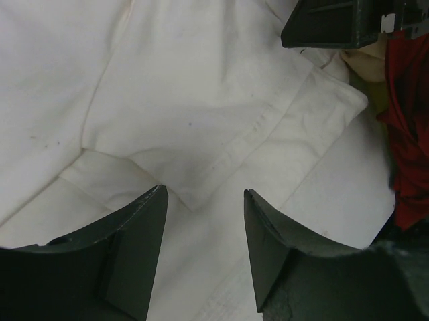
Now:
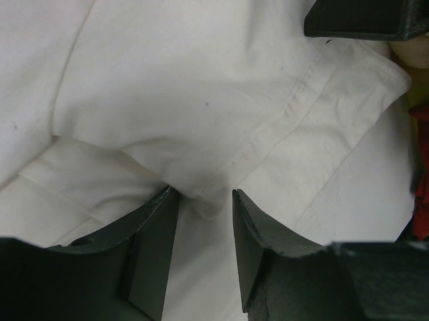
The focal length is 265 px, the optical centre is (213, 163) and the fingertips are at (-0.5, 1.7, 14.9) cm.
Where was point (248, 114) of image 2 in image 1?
[224, 130]
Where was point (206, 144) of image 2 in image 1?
[191, 153]
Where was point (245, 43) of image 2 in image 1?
[220, 78]
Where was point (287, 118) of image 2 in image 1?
[256, 133]
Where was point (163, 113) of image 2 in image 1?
[158, 131]
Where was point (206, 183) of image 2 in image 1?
[193, 183]
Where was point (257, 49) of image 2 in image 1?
[230, 81]
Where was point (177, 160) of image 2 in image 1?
[168, 165]
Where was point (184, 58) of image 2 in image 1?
[173, 91]
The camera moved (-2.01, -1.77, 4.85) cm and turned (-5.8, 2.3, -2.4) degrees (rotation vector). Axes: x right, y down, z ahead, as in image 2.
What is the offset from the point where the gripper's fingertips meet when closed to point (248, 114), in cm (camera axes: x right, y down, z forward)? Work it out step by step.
Match in image 1: (224, 130)
Lens distortion: small
With the camera's turn undone = (224, 130) rotated by (5.8, -2.3, 2.4) degrees = (215, 103)
Disparity in x = 215 - 248 = -33 px
Pixels from centre = 215 - 213 = 2 px
Depth = (focal length * move right - pixels from centre * move ahead) / disparity = (265 * (-2.01) - 2 * 4.85) / (-33) = (-532.65 - 9.7) / (-33) = -542.35 / (-33) = 16.4 cm
Right of the camera = (x - centre x) * depth / focal length = (248 - 213) * 16.4 / 265 = 2.2 cm
Down from the camera = (y - centre y) * depth / focal length = (114 - 163) * 16.4 / 265 = -3.0 cm
From the fingertips = (right, down, depth) - fingertips = (2.2, -3.0, 16.4) - (-0.5, 1.7, 14.9) = (2.7, -4.7, 1.5) cm
If I closed now, would that point be between the fingertips? no
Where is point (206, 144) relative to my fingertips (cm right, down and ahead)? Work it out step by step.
Match in image 1: (191, 153)
Lens distortion: small
With the camera's turn undone = (191, 153) rotated by (5.8, -2.3, 2.4) degrees = (181, 125)
Disparity in x = 181 - 206 = -25 px
Pixels from centre = 181 - 213 = -32 px
Depth = (focal length * move right - pixels from centre * move ahead) / disparity = (265 * (-2.01) - (-32) * 4.85) / (-25) = (-532.65 - (-155.2)) / (-25) = -377.45 / (-25) = 15.1 cm
Right of the camera = (x - centre x) * depth / focal length = (206 - 213) * 15.1 / 265 = -0.4 cm
Down from the camera = (y - centre y) * depth / focal length = (144 - 163) * 15.1 / 265 = -1.1 cm
From the fingertips = (right, down, depth) - fingertips = (-0.4, -1.1, 15.1) - (-0.5, 1.7, 14.9) = (0.1, -2.8, 0.2) cm
If I closed now, would that point be between the fingertips? no
